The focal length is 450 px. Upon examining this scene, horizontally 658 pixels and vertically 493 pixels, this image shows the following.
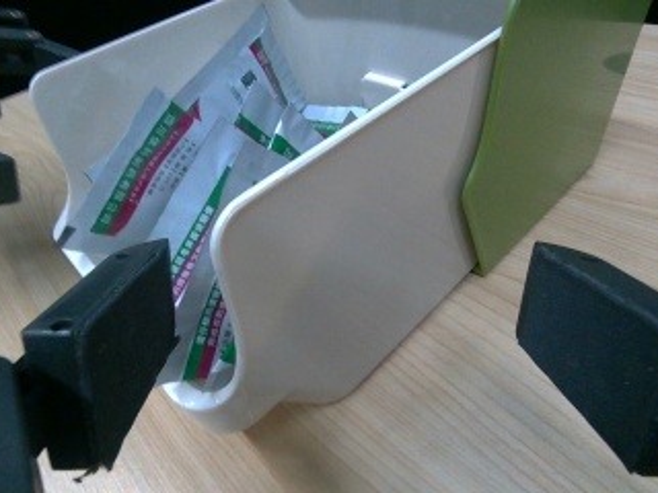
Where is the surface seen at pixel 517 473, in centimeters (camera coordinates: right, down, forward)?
(6.3, 7.6, 15.3)

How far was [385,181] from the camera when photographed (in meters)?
0.126

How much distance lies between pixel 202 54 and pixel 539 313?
0.178m

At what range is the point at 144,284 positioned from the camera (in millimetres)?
77

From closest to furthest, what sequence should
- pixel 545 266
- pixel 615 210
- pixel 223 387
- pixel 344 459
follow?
pixel 545 266, pixel 223 387, pixel 344 459, pixel 615 210

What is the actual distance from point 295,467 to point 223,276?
97mm

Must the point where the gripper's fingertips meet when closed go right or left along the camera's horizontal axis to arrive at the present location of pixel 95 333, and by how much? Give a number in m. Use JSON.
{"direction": "left", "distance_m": 0.035}

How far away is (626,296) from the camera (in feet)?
0.244

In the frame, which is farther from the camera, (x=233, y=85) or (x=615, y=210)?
(x=615, y=210)

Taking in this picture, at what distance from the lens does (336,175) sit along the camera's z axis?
0.110 metres

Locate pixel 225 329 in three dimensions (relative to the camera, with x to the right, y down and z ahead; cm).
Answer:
(-3.0, 2.4, 12.6)

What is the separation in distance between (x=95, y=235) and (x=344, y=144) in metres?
0.114

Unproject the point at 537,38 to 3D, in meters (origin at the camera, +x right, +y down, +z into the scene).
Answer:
(0.065, -0.066, 0.144)

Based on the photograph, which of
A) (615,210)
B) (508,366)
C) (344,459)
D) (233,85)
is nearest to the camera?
(344,459)

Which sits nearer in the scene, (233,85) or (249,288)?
(249,288)

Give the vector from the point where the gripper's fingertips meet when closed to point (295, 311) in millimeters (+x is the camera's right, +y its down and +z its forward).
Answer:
(-11, 11, 10)

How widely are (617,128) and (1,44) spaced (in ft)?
1.172

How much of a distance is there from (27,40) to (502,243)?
0.836 ft

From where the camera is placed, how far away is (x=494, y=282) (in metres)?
0.213

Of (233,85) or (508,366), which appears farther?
(233,85)

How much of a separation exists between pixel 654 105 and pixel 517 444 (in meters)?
0.268

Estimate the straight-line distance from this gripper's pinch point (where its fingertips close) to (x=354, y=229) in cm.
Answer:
1.8

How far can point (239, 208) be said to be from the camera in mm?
91

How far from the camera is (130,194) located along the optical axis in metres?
0.171

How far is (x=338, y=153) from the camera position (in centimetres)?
10.6

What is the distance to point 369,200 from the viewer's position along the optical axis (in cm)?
12.5

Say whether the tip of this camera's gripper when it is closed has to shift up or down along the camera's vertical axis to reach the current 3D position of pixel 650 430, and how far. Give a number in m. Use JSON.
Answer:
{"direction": "down", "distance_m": 0.021}
